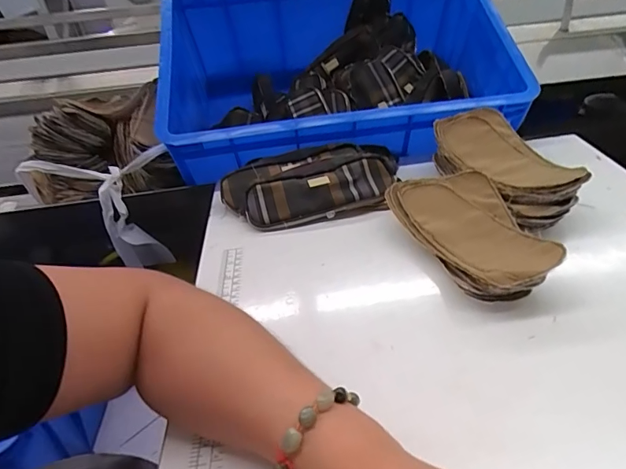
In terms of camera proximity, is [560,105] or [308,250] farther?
[560,105]

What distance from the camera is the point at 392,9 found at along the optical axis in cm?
77.4

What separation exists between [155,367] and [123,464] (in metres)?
0.25

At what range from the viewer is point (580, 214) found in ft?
1.55

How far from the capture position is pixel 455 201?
48.2cm

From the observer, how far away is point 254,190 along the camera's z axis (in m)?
0.53

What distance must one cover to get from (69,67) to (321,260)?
74.4 centimetres

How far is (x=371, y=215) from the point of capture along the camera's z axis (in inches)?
20.64

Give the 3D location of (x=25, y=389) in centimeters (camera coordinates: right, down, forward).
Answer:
(-17.5, 9.4, 27.5)

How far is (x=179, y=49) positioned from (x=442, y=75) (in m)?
0.48

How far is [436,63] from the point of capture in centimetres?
74.5

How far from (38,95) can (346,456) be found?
0.93 m

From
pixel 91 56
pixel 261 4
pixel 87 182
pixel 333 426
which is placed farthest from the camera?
pixel 91 56

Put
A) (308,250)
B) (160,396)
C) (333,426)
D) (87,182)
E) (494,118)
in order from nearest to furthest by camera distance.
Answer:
(333,426)
(160,396)
(308,250)
(494,118)
(87,182)

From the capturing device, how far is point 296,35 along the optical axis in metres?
0.89

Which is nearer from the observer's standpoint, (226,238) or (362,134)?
(226,238)

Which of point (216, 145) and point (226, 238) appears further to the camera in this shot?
point (216, 145)

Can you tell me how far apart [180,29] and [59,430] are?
65.2 centimetres

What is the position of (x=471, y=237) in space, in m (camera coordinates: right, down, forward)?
(0.161, 0.003, 0.434)

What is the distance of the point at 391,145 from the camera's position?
0.63m

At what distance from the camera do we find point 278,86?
0.85 metres

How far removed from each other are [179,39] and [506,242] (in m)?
0.67

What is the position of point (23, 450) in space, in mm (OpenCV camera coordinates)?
(-338, 253, 528)
